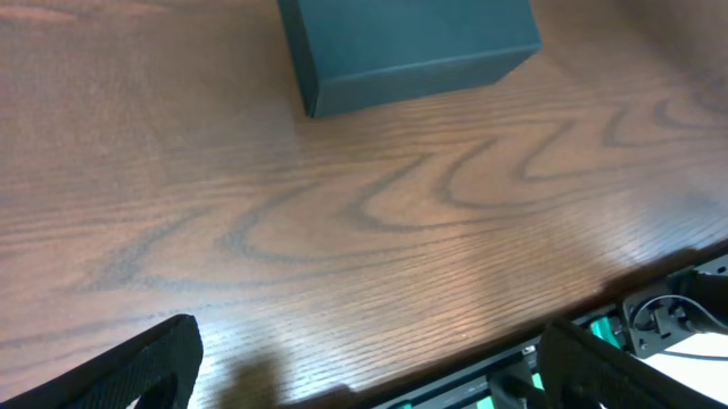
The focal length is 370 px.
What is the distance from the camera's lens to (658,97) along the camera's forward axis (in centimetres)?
47.2

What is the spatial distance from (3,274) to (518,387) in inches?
16.98

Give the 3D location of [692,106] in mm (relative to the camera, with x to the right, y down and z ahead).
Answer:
(432, -132, 486)

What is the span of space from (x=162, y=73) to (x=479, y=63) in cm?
27.8

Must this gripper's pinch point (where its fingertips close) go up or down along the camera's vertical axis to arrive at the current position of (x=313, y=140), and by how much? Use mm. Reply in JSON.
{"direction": "up", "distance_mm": 95}

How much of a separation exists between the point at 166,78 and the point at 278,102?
97 mm

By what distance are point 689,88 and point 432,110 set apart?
381mm

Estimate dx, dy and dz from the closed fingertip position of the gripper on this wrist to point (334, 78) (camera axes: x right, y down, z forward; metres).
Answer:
(-0.023, -0.128, 0.180)

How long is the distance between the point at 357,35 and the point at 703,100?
0.51m

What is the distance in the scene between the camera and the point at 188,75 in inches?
12.84

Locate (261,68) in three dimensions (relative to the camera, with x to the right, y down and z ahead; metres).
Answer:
(-0.099, -0.127, 0.343)

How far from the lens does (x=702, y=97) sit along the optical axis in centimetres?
49.2

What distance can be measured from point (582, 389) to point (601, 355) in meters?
0.01

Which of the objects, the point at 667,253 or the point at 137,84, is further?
the point at 667,253

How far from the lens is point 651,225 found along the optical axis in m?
0.45

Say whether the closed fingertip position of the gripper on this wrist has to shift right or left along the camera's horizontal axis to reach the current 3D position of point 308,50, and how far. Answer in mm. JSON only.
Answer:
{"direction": "left", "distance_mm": 43}

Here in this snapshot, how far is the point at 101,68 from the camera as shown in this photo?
1.013 feet

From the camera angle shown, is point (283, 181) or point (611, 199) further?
point (611, 199)

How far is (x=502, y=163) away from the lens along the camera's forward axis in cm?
40.1

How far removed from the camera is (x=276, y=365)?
32.3cm

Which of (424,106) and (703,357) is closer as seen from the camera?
(424,106)

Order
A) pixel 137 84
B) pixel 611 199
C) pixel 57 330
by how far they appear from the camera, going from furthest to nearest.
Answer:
pixel 611 199 > pixel 137 84 > pixel 57 330

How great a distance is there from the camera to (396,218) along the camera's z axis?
0.36m

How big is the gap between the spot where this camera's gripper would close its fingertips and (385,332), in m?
0.27

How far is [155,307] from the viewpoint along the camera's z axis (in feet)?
0.99

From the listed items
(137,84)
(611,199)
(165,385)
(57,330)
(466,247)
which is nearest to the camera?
(165,385)

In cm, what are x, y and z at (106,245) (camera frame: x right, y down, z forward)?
(-21.2, 3.3, 29.8)
